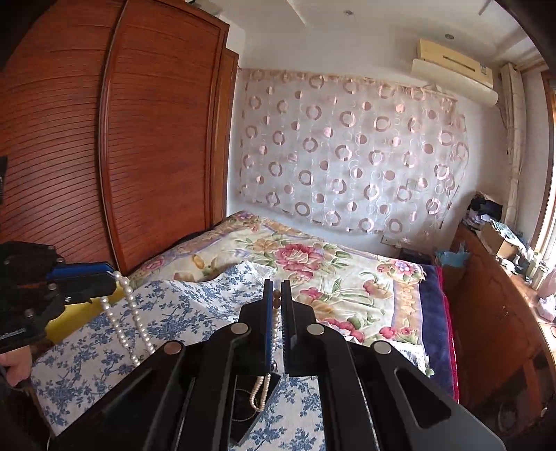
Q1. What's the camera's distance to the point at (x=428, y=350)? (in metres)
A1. approximately 0.618 m

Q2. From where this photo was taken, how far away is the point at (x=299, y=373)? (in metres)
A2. approximately 0.068 m

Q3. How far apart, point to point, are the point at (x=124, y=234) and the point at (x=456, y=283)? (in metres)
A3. approximately 2.246 m

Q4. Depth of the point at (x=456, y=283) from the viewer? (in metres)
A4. approximately 1.243 m

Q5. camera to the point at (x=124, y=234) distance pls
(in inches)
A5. approximately 32.7 in

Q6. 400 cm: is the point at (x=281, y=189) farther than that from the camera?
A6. no

